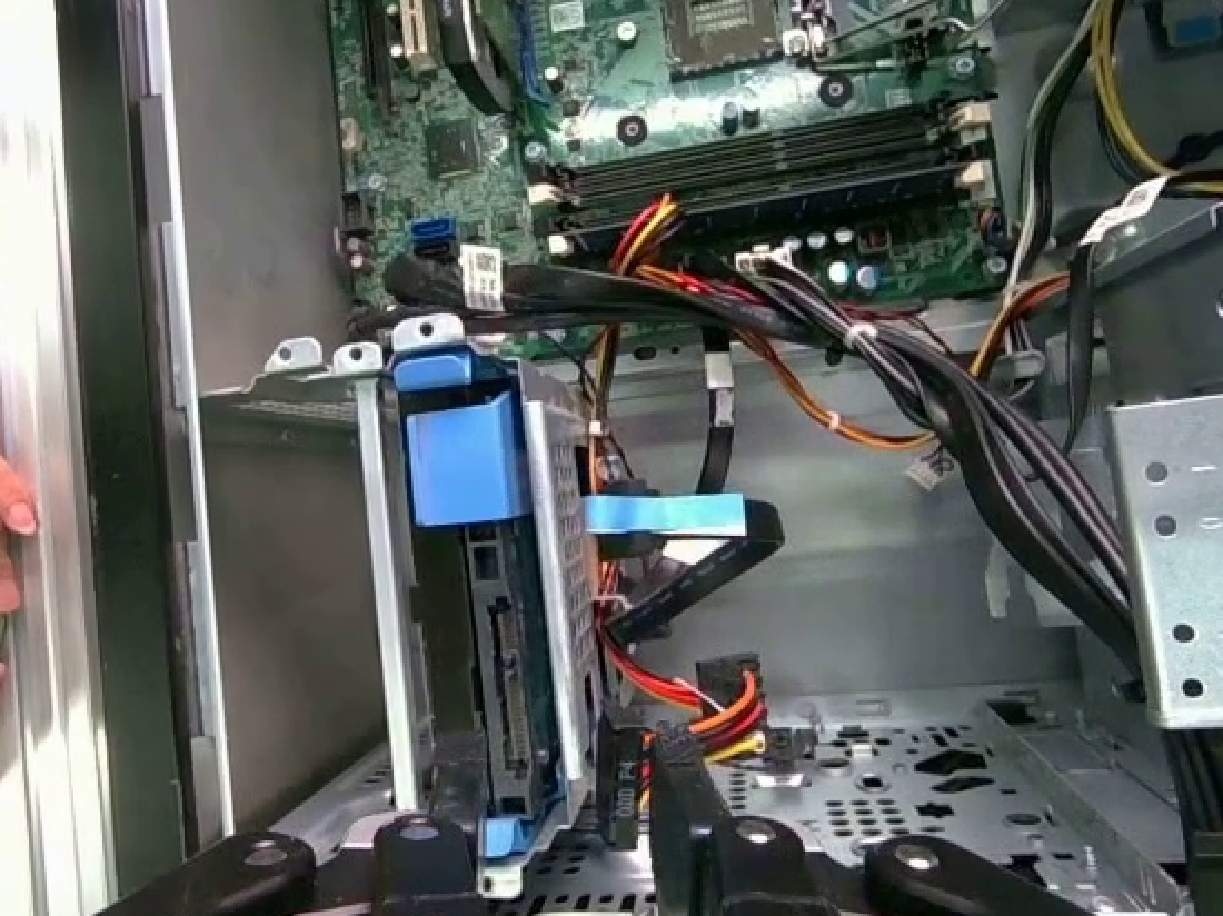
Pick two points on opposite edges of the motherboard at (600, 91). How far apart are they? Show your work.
Actual span ≈ 24.8 cm
Opposite edges: (339, 93), (993, 90)
Span in pixels = sqrt((993 - 339)^2 + (93 - 90)^2) = 654 px
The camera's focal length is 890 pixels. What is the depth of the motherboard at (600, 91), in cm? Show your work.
Distance = focal length * actual span / span in pixels = 890 * 24.8 / 654 = 33.7 cm
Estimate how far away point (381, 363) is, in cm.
20.5
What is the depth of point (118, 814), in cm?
19.8
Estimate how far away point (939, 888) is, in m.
0.098
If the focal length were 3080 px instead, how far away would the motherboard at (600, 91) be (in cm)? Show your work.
Distance = focal length * actual span / span in pixels = 3080 * 24.8 / 654 = 116.8 cm
